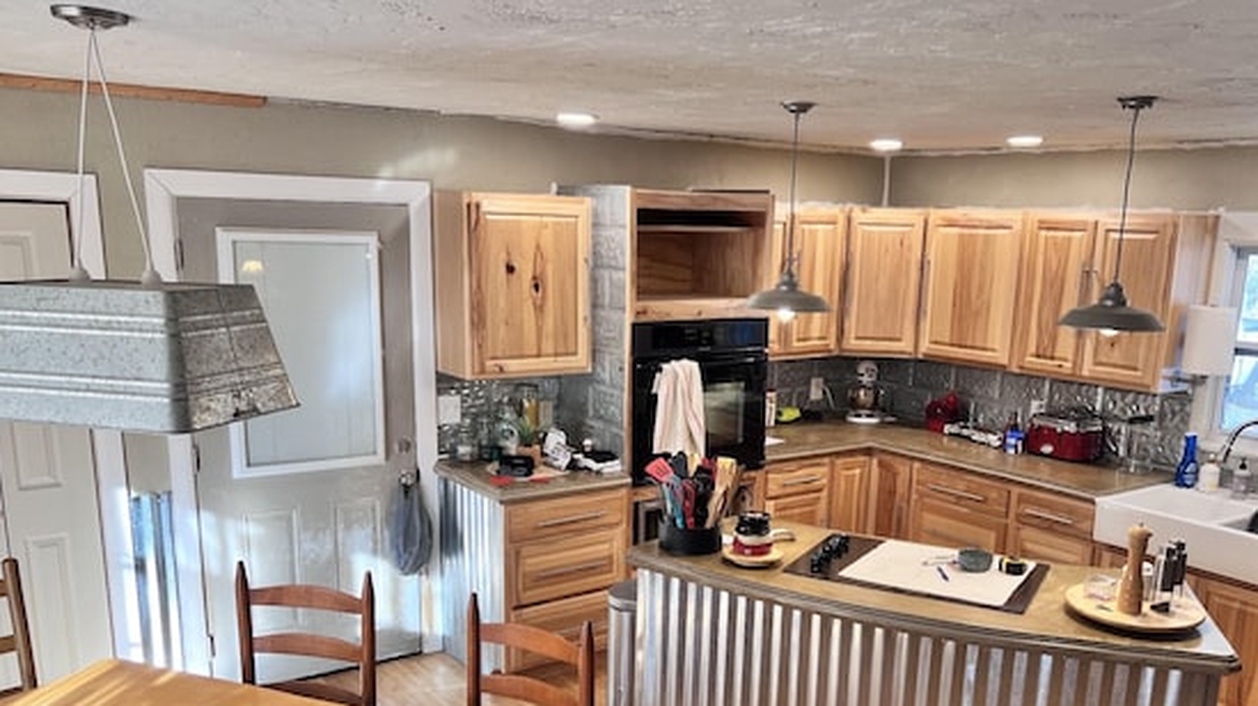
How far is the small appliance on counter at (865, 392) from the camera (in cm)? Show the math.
Opposite edges: (872, 361), (862, 424)
True size: about 38.1 cm
Size in pixels = sqrt((872 - 862)^2 + (424 - 361)^2) = 64 px
Focal length: about 1070 px
Depth = focal length * true size / size in pixels = 1070 * 38.1 / 64 = 637.0 cm
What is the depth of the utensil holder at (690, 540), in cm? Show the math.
Opposite edges: (659, 539), (721, 543)
True size: about 20.1 cm
Size in pixels = sqrt((721 - 659)^2 + (543 - 539)^2) = 62 px
Depth = focal length * true size / size in pixels = 1070 * 20.1 / 62 = 346.9 cm
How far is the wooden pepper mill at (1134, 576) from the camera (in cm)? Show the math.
Opposite edges: (1139, 525), (1129, 615)
True size: about 25.4 cm
Size in pixels = sqrt((1139 - 1129)^2 + (615 - 525)^2) = 91 px
Depth = focal length * true size / size in pixels = 1070 * 25.4 / 91 = 298.7 cm
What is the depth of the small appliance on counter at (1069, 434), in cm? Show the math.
Opposite edges: (1025, 432), (1104, 443)
True size: about 39.6 cm
Size in pixels = sqrt((1104 - 1025)^2 + (443 - 432)^2) = 80 px
Depth = focal length * true size / size in pixels = 1070 * 39.6 / 80 = 529.6 cm
